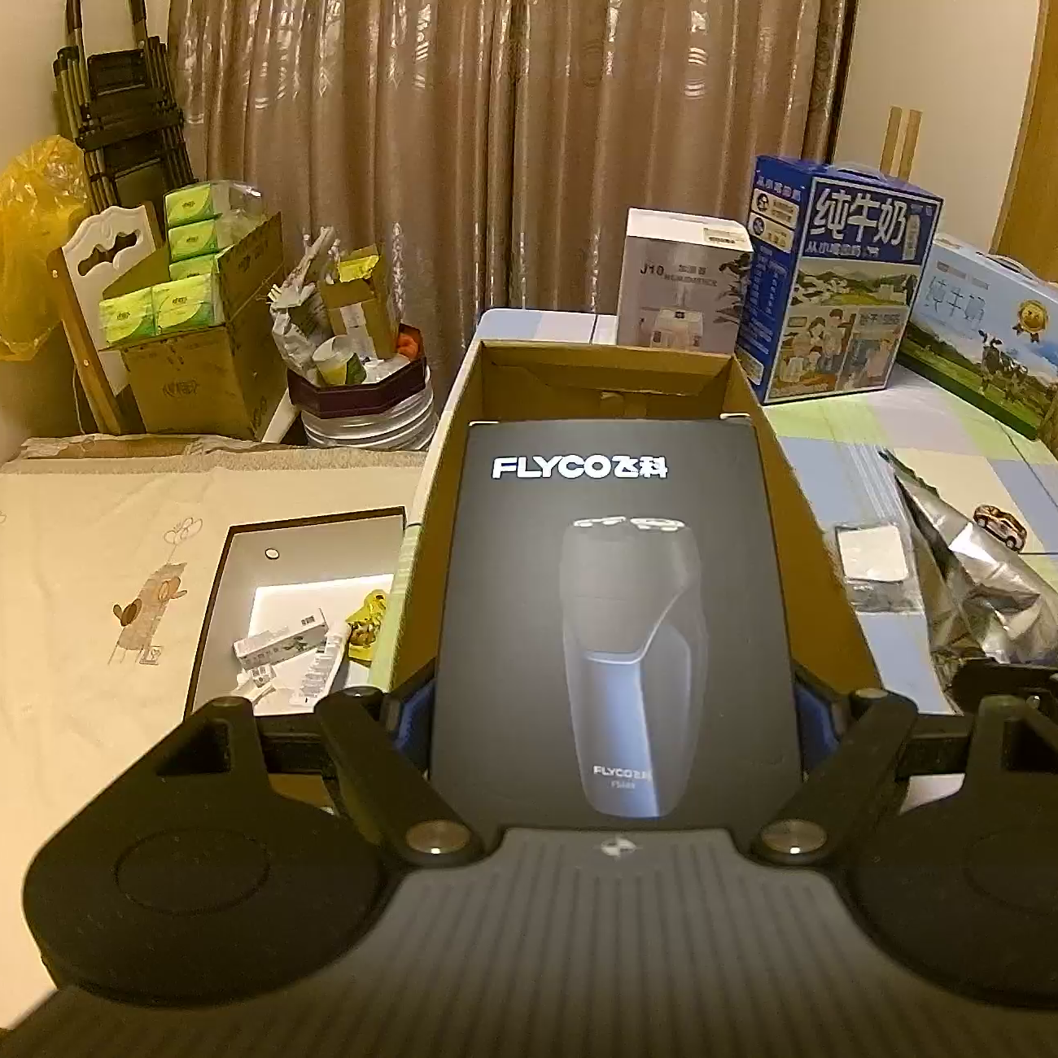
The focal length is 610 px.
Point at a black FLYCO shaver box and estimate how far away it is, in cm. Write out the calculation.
Position in the image: (613, 677)
Endpoints: (443, 629), (784, 629)
Size in pixels = 784 - 443 = 341 px
Physical size ≈ 7.1 cm
Distance = focal length * physical size / size in pixels = 610 * 7.1 / 341 = 12.7 cm
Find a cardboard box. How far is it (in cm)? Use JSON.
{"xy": [843, 240], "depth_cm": 57.6}
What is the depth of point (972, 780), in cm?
6.4
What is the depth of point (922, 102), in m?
0.888
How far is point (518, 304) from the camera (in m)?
1.624
